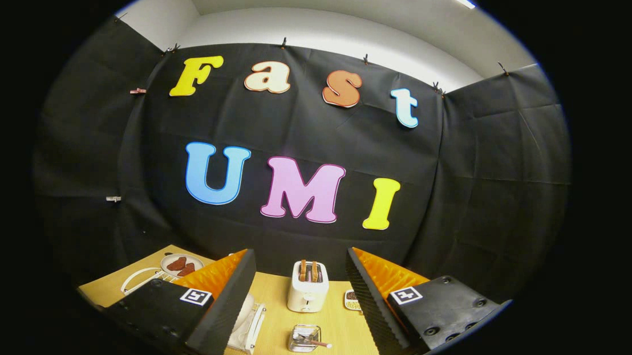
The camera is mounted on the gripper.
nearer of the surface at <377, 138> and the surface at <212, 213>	the surface at <212, 213>
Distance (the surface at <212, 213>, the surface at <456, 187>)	1236 millimetres
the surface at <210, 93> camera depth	734 millimetres
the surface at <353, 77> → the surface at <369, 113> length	249 millimetres
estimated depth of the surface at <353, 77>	842 millimetres
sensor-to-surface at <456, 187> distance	800 millimetres
